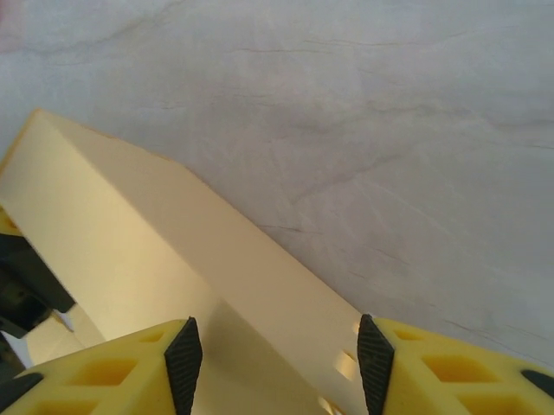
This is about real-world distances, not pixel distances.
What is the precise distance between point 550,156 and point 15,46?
39.6cm

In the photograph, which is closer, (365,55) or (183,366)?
(183,366)

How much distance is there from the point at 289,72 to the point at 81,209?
5.89 inches

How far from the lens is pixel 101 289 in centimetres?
11.0

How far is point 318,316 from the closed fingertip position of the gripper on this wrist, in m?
0.050

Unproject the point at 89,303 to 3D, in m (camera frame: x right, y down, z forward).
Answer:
(-0.060, 0.031, 0.111)

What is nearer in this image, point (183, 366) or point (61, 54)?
point (183, 366)

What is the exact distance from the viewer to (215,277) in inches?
4.21

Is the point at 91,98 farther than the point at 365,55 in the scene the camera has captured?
Yes

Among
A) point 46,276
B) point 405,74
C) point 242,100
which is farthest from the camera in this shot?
point 242,100

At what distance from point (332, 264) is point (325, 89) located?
10.4 cm

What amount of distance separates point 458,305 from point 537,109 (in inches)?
4.22

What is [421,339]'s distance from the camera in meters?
0.075

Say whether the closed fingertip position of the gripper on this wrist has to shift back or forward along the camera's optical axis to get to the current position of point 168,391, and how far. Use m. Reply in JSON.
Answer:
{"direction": "back", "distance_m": 0.022}

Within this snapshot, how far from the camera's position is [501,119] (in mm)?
175

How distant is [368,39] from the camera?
20.0cm

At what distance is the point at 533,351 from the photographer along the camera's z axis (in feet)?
0.524

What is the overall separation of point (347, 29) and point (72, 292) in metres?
0.199

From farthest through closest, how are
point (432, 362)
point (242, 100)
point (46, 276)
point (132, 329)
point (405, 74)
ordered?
point (242, 100)
point (405, 74)
point (46, 276)
point (132, 329)
point (432, 362)

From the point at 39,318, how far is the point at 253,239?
0.114 metres

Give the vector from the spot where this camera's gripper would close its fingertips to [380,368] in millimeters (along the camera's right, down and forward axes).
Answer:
(23, 1, -17)

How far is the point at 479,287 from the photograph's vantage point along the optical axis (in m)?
0.169

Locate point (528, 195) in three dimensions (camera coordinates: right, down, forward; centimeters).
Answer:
(12.7, -0.6, 16.7)

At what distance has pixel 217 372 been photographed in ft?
0.312

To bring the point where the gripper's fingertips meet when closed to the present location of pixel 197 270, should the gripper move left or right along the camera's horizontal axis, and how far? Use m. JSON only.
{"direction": "left", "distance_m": 0.024}

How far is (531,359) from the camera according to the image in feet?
0.524

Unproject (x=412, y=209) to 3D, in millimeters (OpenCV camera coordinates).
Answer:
(75, 1, 182)
